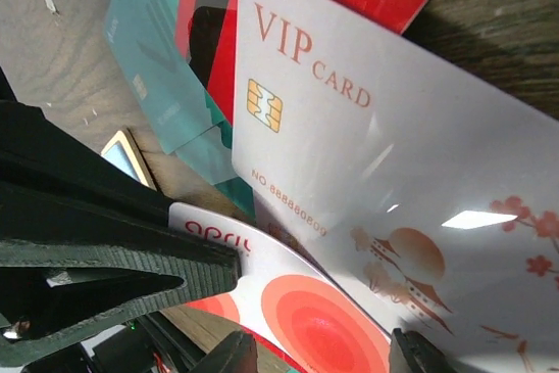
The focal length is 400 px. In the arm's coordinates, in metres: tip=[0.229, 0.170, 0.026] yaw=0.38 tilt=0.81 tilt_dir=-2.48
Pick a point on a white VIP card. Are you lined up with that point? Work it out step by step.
White VIP card: at (479, 226)
Going straight down, the gripper lands at: (361, 322)
Offset right in the picture ≈ 0.022 m
Offset up in the picture ≈ 0.043 m
Picture right, in the arm's axes = (cos(yaw), sin(yaw)) = (cos(0.38), sin(0.38)) = (0.929, 0.371)
Picture up, in the arm's axes = (-sin(yaw), cos(yaw)) = (-0.371, 0.929)
Move = offset right · picture right + offset up · picture up = 0.022 · (0.929, 0.371) + 0.043 · (-0.371, 0.929) = (0.004, 0.048) m
Target = tip + move = (0.229, 0.170) + (0.004, 0.048) = (0.233, 0.218) m
Distance to move = √(0.004² + 0.048²) = 0.048 m
Lined up (within 0.02 m)? 0.048 ≥ 0.02, so no
